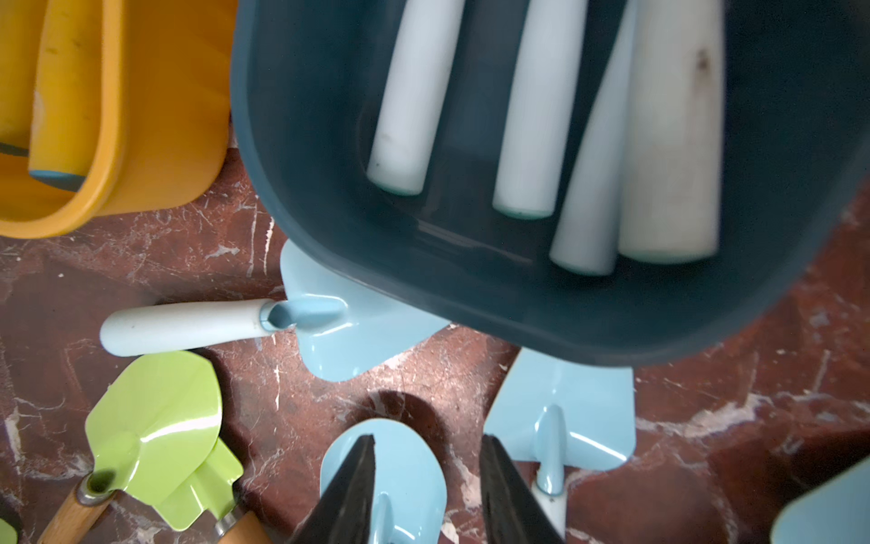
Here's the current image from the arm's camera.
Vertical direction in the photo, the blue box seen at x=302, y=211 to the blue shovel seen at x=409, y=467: down.
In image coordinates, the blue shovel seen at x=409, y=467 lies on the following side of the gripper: left.
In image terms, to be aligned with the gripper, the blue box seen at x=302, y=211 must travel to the right.
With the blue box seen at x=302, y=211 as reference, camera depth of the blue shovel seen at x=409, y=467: farther.
